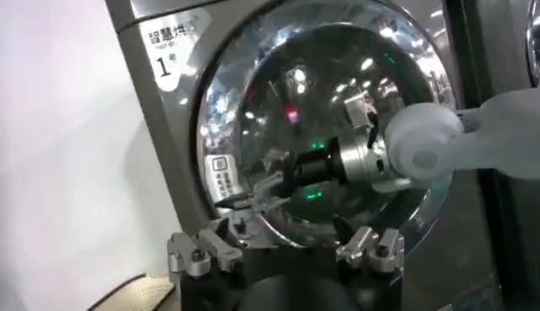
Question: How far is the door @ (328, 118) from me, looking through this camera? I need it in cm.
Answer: 58.1

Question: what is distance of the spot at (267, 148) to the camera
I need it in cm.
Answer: 56.3

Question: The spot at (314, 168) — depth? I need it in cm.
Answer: 38.7

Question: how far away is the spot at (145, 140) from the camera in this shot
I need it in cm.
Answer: 126.5

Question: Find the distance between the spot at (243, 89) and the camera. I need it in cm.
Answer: 50.8

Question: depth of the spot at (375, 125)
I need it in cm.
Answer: 33.4

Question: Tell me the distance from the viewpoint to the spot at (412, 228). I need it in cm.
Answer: 61.9

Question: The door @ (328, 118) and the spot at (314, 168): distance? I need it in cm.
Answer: 22.5

